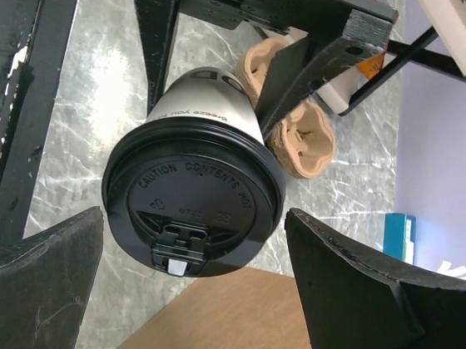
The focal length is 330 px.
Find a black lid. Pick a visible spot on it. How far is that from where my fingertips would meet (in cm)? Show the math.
Where the fingertips would meet: pixel (194, 215), depth ≈ 14.9 cm
Black lid: pixel (193, 189), depth ≈ 14.0 cm
Ahead = object depth - fingertip depth = 14.0 - 14.9 = -0.9 cm
Right of the fingertips ≈ 0.0 cm
Down from the fingertips ≈ -1.3 cm
Total distance = √(ahead² + right² + down²) = √((-0.9)² + 0.0² + (-1.3)²) = 1.6 cm
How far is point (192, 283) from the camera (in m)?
0.455
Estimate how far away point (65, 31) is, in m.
0.392
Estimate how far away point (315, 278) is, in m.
0.110
